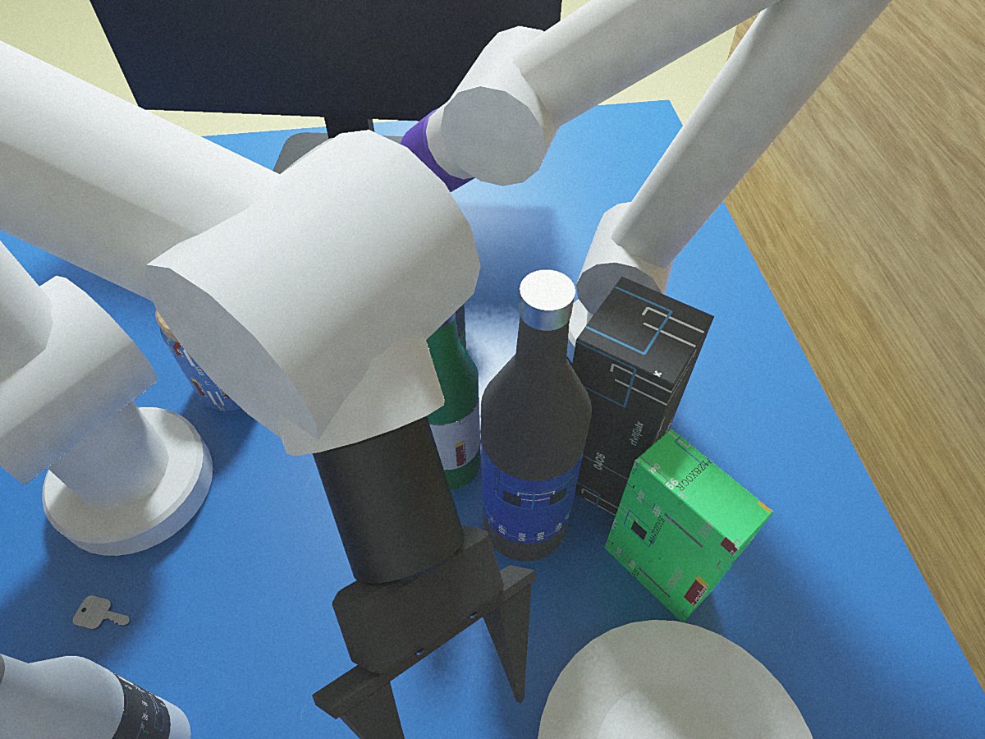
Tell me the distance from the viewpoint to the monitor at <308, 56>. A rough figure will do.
Roughly 766 millimetres
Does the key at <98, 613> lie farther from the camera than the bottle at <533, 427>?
Yes
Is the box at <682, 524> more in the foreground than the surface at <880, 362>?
Yes
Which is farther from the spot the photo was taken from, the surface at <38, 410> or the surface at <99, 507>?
The surface at <99, 507>
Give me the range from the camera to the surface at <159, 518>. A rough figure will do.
Roughly 574 millimetres
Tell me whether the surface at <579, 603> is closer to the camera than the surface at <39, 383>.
No
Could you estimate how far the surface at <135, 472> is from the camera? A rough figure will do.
Roughly 559 millimetres
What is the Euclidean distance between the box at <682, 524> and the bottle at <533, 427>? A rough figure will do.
Roughly 132 millimetres
